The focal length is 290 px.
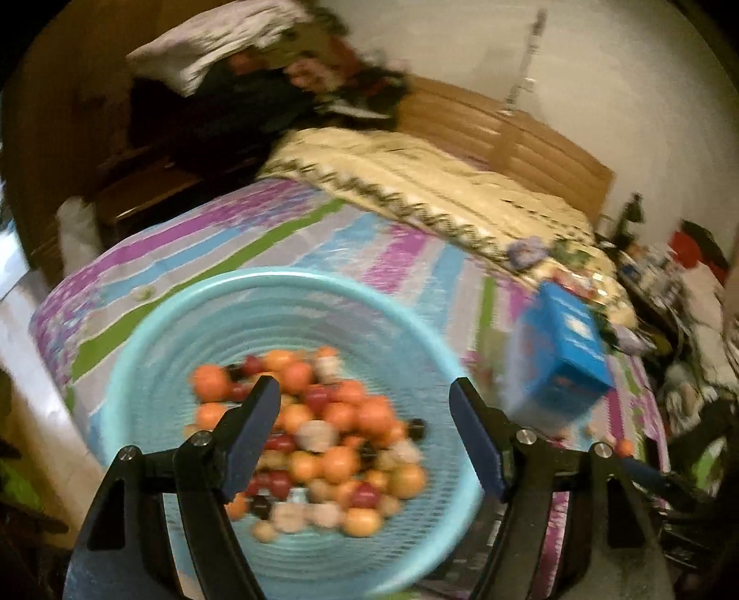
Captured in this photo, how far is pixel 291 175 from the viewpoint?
83.1 centimetres

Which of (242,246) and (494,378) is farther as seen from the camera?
(242,246)

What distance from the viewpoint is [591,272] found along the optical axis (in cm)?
74.6

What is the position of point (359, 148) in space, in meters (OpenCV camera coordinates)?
(-0.038, -0.598, 1.016)

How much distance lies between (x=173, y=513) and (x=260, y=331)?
0.787 feet

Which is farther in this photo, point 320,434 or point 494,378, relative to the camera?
point 494,378

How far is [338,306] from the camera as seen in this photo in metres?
0.353

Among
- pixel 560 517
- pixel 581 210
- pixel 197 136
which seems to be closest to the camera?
pixel 560 517

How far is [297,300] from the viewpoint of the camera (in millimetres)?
344

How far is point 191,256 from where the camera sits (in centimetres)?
45.3

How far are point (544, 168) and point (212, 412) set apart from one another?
6.089ft

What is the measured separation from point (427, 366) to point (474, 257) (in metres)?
0.526

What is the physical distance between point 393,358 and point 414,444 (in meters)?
0.107

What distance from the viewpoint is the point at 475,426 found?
86mm

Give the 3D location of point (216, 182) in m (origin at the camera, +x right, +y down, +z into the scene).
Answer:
(-0.622, -0.483, 0.979)

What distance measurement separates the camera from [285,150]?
897 mm

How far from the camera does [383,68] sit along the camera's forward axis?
125.7 centimetres

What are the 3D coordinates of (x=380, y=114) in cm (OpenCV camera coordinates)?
(6.5, -107.5, 140.0)

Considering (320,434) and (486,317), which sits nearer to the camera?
(320,434)

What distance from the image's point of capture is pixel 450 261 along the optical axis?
26.95 inches

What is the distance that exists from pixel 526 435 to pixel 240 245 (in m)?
0.553

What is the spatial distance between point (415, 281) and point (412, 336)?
0.273 m

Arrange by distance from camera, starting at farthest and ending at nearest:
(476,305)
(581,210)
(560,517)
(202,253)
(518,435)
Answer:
(581,210) → (476,305) → (202,253) → (560,517) → (518,435)
